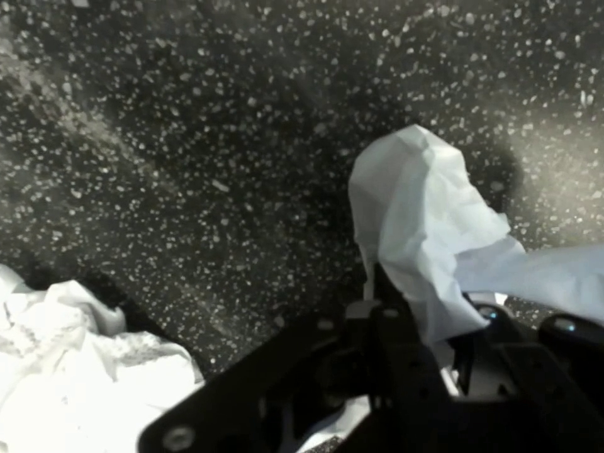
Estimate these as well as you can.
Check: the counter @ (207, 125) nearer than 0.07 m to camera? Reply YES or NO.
NO
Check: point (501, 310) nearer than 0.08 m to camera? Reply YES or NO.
NO
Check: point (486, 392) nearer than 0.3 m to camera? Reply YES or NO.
YES
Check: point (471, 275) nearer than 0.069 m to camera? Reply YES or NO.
NO
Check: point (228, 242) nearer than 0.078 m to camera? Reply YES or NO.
NO
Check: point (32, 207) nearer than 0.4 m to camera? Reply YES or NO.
YES
